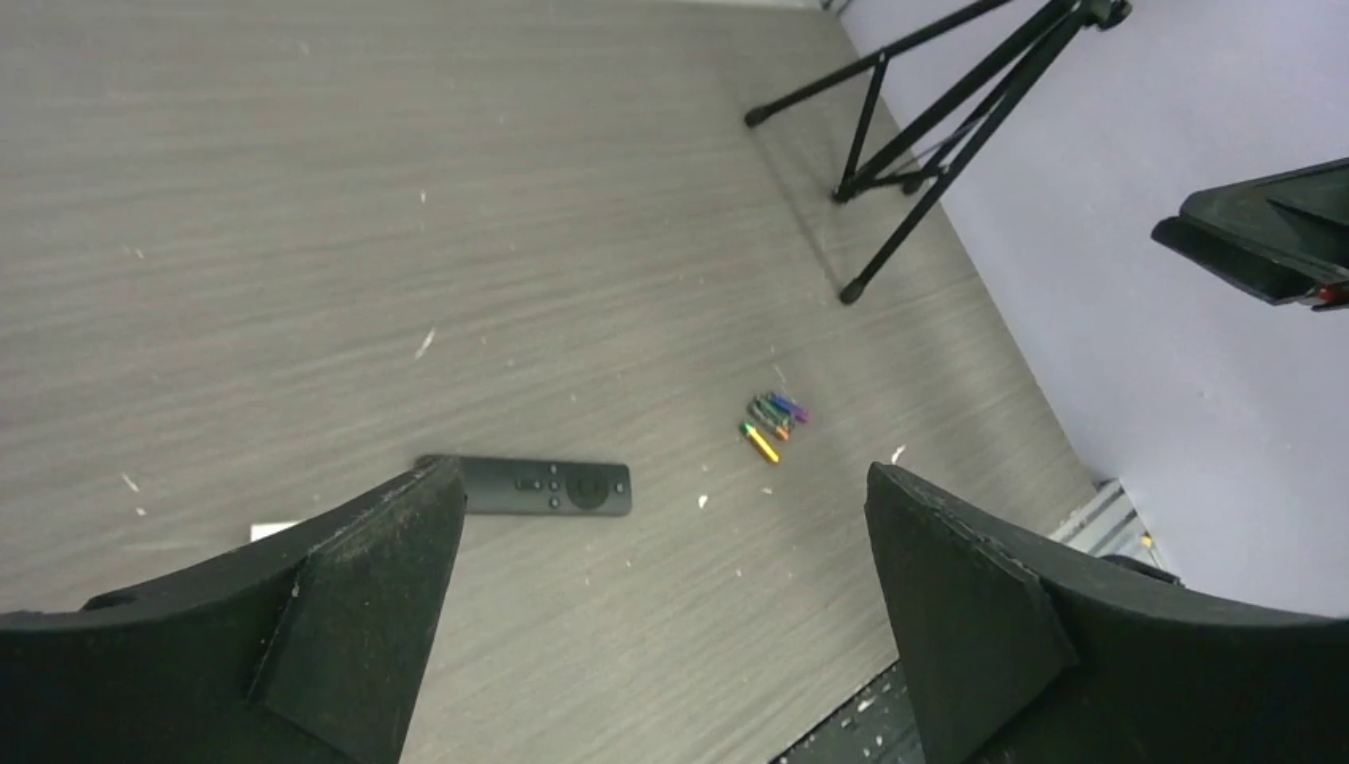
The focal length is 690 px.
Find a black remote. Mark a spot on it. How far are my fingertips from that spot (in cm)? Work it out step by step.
Where the fingertips would meet: pixel (659, 469), depth ≈ 14.9 cm
Black remote: pixel (513, 486), depth ≈ 47.5 cm
Forward = object depth - fingertip depth = 47.5 - 14.9 = 32.6 cm
Right of the fingertips ≈ -10.8 cm
Down from the fingertips ≈ 5.2 cm
Total distance = √(forward² + right² + down²) = √(32.6² + (-10.8)² + 5.2²) = 34.7 cm
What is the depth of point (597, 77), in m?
0.665
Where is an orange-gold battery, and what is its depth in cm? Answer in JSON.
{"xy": [746, 428], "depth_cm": 59.4}
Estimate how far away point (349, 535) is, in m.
0.097
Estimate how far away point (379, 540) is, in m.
0.106
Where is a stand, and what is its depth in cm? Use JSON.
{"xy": [1037, 51], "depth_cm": 56.4}
